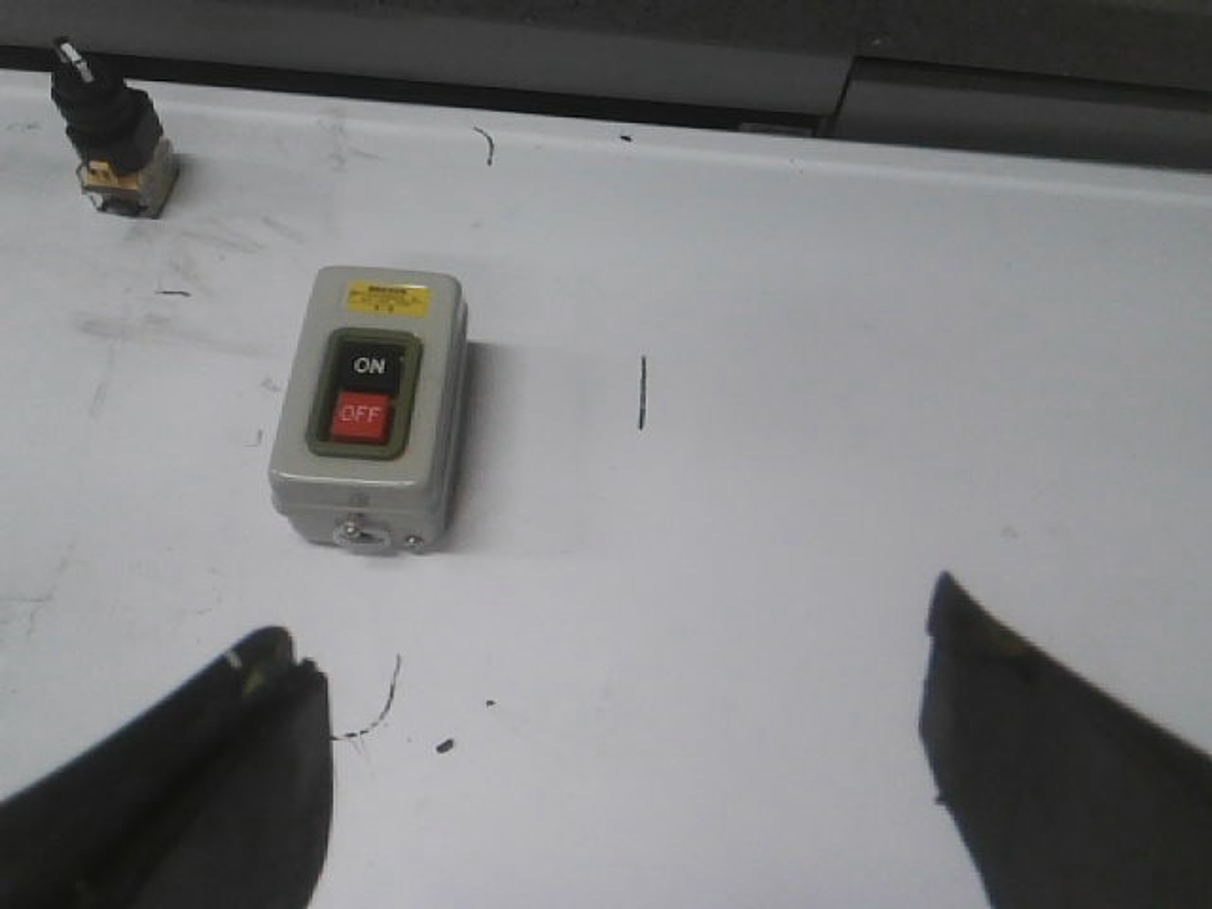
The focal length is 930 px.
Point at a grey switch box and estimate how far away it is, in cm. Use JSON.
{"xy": [364, 455], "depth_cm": 31.1}
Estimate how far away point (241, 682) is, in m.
0.10
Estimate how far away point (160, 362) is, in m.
0.39
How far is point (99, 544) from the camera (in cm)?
34.6
